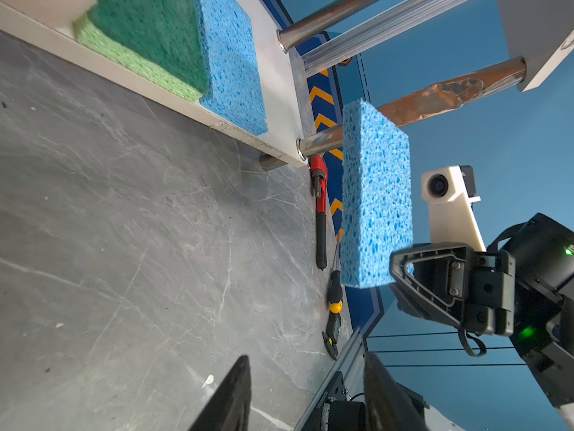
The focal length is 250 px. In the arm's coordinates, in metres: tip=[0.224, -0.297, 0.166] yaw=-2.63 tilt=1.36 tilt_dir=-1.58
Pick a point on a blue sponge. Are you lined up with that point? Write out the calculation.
Blue sponge: at (376, 196)
Spot straight below the gripper: (74, 376)
Error right in the image ≈ 0.070 m
Error up in the image ≈ 0.114 m
Image right, in the arm's axes = (cos(yaw), sin(yaw)) = (cos(-2.63), sin(-2.63)) = (-0.872, -0.490)
Image up, in the arm's axes = (-sin(yaw), cos(yaw)) = (0.490, -0.872)
Move = error right × image right + error up × image up = 0.070 × (-0.872, -0.490) + 0.114 × (0.490, -0.872) = (-0.005, -0.134) m
New position = tip + move = (0.224, -0.297) + (-0.005, -0.134) = (0.219, -0.431) m
Length of the move = √((-0.005)² + (-0.134)²) = 0.134 m
Lined up (within 0.02 m)? 0.134 ≥ 0.02, so no
